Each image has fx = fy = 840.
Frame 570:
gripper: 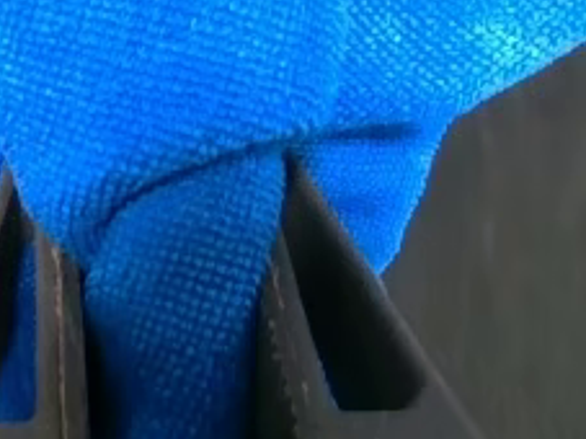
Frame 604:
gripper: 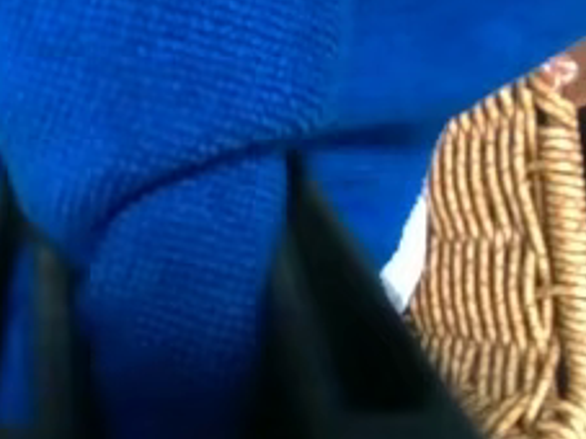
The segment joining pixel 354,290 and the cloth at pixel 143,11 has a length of 3.6cm.
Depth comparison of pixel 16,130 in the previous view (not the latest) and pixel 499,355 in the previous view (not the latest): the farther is pixel 499,355 in the previous view (not the latest).
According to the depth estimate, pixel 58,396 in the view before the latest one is 7.9cm from the camera.
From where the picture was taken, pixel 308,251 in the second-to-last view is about 10.2cm away.
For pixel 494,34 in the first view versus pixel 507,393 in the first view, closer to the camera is pixel 494,34 in the first view.
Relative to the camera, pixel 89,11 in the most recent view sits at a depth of 8.0cm.
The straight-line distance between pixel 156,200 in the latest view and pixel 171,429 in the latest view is 2.7cm.
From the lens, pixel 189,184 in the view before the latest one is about 9.0cm away.
